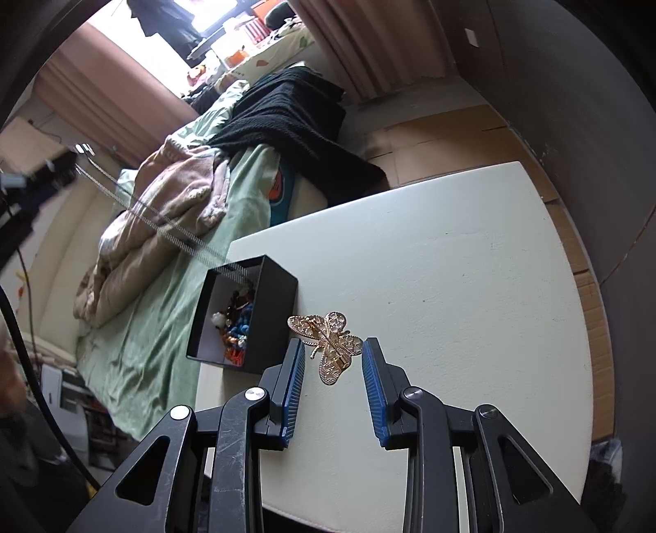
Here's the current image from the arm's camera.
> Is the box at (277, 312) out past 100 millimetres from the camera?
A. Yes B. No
A
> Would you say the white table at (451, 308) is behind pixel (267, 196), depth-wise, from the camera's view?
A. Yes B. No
B
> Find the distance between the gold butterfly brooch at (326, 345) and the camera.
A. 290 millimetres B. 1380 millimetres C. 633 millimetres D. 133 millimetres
D
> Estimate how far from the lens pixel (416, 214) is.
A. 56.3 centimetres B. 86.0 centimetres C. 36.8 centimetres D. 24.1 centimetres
D
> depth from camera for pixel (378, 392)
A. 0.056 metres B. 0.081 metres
B
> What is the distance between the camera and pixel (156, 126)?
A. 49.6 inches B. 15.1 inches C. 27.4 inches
A
